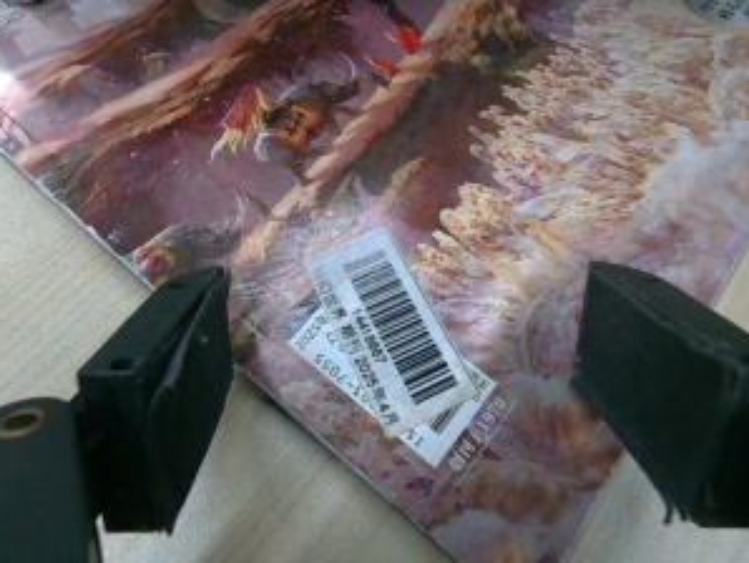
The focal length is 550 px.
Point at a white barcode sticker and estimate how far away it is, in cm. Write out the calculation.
Pixel: (395, 345)
Opposite edges: (341, 246), (433, 416)
Span in the image = √((433 - 341)² + (416 - 246)²) = 193 px
Actual span ≈ 4.0 cm
Distance from the camera = focal length · actual span / span in the image = 550 · 4.0 / 193 = 11.4 cm
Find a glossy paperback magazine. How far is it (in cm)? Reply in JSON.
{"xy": [400, 134], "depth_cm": 13.1}
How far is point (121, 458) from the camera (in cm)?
6.3
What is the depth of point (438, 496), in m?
0.096
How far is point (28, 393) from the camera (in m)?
0.109
